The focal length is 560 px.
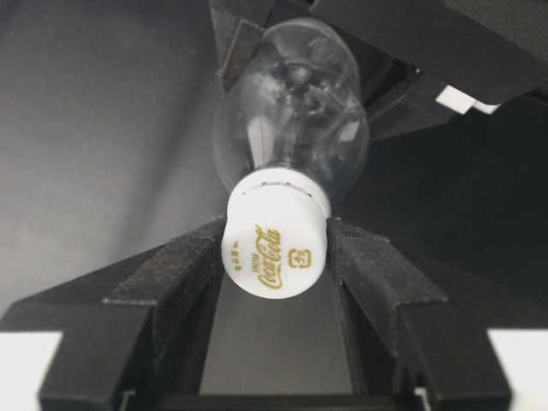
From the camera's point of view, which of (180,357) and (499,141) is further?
(499,141)

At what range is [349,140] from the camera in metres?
0.216

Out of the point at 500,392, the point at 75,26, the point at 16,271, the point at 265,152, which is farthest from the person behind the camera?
the point at 16,271

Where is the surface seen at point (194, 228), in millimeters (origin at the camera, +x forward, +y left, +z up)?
(368, 50, -10)

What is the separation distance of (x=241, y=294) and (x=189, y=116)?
5.03 inches

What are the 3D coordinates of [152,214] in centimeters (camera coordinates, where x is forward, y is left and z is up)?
(36.7, 7.8, -0.1)

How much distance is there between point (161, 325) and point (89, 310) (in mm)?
17

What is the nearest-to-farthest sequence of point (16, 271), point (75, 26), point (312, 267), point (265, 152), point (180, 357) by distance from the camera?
point (180, 357)
point (312, 267)
point (265, 152)
point (75, 26)
point (16, 271)

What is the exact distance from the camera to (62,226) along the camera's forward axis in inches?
14.95

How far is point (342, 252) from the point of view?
0.439ft

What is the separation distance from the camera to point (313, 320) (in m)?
0.387

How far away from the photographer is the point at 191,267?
116 millimetres

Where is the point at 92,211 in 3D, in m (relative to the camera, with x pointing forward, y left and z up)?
(0.372, 0.119, 0.002)

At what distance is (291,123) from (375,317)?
11.0 centimetres

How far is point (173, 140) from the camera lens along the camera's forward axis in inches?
13.59

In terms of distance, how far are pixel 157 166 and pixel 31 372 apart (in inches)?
11.11

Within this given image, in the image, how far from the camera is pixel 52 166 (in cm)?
36.3

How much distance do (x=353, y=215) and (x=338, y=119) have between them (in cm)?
14.8

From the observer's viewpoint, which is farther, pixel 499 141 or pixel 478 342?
pixel 499 141

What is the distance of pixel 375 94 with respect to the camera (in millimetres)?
266

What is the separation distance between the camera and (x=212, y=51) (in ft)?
1.053

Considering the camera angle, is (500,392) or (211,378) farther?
(211,378)

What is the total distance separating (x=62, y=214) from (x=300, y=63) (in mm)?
227
